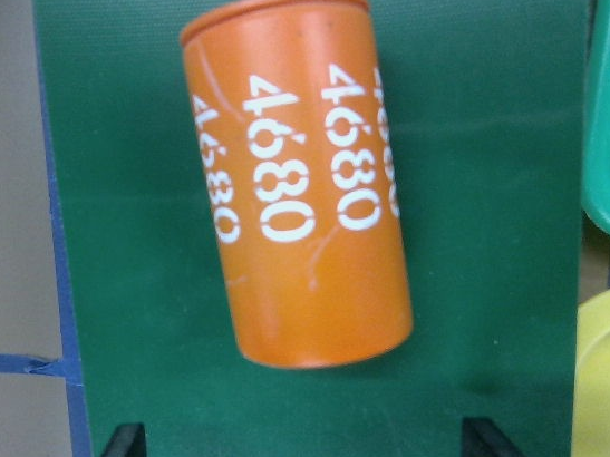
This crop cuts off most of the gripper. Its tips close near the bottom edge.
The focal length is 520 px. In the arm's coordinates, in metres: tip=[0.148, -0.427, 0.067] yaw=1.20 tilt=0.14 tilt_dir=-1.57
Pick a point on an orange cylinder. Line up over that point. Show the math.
Orange cylinder: pixel (286, 89)
Going straight down, the gripper lands at: (301, 434)
Gap right in the picture ~ -0.001 m
Gap up in the picture ~ 0.098 m
Picture right, in the arm's axes = (cos(yaw), sin(yaw)) = (cos(1.20), sin(1.20)) = (0.362, 0.932)
Picture up, in the arm's axes = (-sin(yaw), cos(yaw)) = (-0.932, 0.362)
Move = gap right * picture right + gap up * picture up = -0.001 * (0.362, 0.932) + 0.098 * (-0.932, 0.362) = (-0.092, 0.035) m
Target = tip + move = (0.148, -0.427) + (-0.092, 0.035) = (0.056, -0.392) m
Length of the move = sqrt((-0.092)**2 + 0.035**2) = 0.098 m
Already lined up (within 0.02 m)? 0.098 >= 0.02, so no
